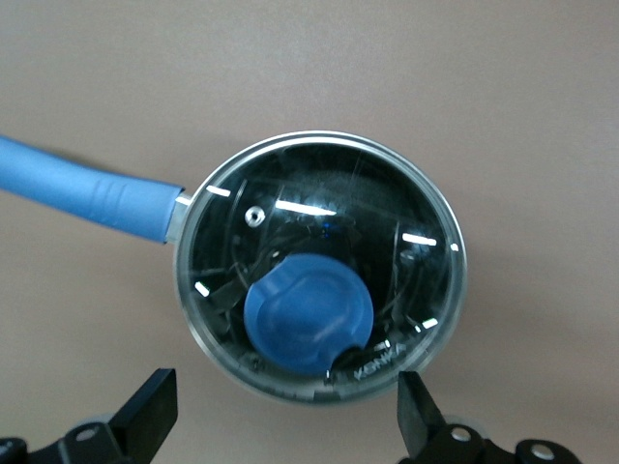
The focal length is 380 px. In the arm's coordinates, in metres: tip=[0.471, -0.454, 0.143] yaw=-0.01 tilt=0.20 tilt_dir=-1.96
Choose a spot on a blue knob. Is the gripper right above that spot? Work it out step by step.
Blue knob: at (308, 309)
Spot straight below the gripper: (293, 355)
Gap right in the picture ≈ 0.007 m
Gap up in the picture ≈ 0.023 m
Picture right, in the arm's axes = (cos(yaw), sin(yaw)) = (cos(-0.01), sin(-0.01)) = (1.000, -0.010)
Picture up, in the arm's axes = (-sin(yaw), cos(yaw)) = (0.010, 1.000)
Move = gap right · picture right + gap up · picture up = 0.007 · (1.000, -0.010) + 0.023 · (0.010, 1.000) = (0.007, 0.023) m
New position = tip + move = (0.471, -0.454) + (0.007, 0.023) = (0.478, -0.431) m
Distance to move = √(0.007² + 0.023²) = 0.024 m
Lined up (within 0.02 m)? 0.024 ≥ 0.02, so no
